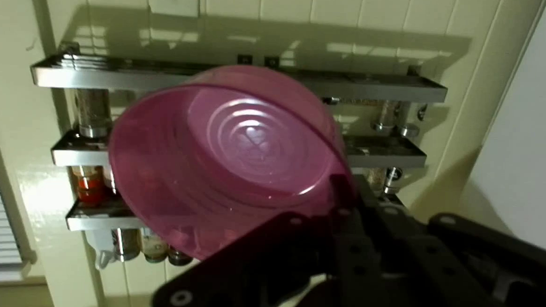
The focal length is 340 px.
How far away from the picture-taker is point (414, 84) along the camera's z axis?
58.0 centimetres

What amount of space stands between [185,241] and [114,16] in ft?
1.52

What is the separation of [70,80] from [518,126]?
0.75 m

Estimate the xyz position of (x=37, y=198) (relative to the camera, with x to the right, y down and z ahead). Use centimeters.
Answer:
(-43.7, 8.3, 65.4)

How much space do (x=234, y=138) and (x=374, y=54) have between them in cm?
49.3

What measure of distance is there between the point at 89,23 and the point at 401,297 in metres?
0.59

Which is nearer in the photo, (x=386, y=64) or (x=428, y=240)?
(x=428, y=240)

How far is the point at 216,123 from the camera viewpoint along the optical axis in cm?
19.4

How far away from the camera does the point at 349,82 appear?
0.55 metres

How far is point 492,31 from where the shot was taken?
2.070 ft

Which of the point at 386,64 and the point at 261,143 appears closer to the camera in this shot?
the point at 261,143

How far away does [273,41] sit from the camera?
1.901 feet

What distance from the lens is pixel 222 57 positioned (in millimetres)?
581

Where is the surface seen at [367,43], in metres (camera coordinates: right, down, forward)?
(0.167, -0.193, 0.604)

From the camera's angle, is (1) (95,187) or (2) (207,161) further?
(1) (95,187)

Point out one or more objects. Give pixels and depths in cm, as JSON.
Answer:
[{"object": "bowl", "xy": [256, 145], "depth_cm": 20.0}]

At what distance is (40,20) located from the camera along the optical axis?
1.677 ft

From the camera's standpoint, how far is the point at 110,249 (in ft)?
2.19
